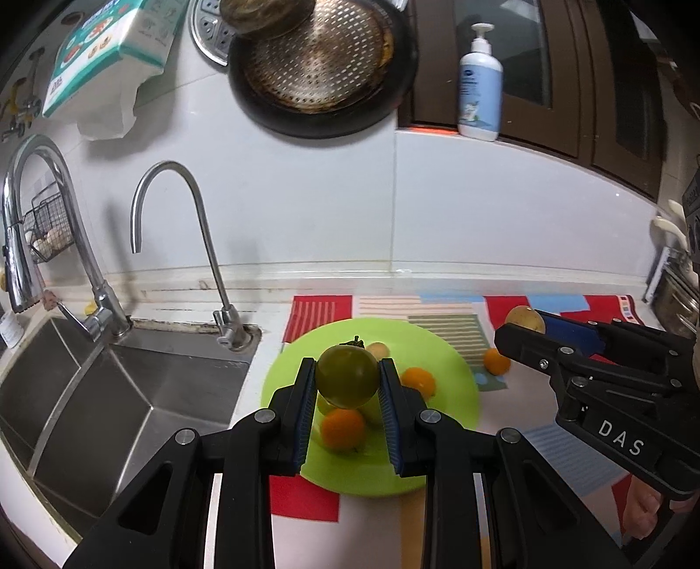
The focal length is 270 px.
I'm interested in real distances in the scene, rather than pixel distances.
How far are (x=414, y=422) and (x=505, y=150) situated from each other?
372 millimetres

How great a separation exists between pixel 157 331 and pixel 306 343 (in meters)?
0.287

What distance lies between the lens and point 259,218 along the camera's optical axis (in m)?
0.357

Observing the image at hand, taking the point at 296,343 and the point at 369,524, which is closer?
the point at 369,524

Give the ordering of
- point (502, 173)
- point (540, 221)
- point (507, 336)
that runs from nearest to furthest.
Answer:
point (507, 336) → point (502, 173) → point (540, 221)

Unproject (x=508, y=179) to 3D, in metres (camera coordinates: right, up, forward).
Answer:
(0.228, 0.167, 0.303)

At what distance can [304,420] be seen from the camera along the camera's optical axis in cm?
8.1

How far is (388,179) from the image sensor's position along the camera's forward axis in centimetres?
32.1

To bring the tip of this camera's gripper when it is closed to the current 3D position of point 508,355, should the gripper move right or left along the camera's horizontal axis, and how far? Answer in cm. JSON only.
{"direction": "right", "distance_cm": 8.9}

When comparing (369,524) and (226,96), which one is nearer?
(369,524)

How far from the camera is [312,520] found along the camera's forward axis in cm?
16.2

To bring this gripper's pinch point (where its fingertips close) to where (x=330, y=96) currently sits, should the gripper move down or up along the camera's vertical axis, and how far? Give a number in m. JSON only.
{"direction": "up", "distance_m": 0.250}

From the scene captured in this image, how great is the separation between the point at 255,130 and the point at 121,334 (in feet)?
1.396

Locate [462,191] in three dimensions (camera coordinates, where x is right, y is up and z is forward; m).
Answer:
(0.158, 0.144, 0.323)

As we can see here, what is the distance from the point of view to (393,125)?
0.917 feet

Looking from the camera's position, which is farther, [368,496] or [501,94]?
[501,94]

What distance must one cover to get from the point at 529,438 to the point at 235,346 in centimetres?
38.6

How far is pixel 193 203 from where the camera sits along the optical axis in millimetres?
342

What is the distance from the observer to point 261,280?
40.1 cm

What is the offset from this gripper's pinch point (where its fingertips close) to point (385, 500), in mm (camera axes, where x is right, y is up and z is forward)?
(32, -135, 45)

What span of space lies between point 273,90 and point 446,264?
13.26 inches

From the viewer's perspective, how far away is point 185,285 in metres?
0.411

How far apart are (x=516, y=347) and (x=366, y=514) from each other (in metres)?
0.173

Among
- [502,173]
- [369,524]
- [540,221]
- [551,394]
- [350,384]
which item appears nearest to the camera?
[350,384]

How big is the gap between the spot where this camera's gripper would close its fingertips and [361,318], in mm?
217

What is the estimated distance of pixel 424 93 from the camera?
0.986ft

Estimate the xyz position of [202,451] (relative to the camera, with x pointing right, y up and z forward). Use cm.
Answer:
(-4.2, -4.5, 6.1)
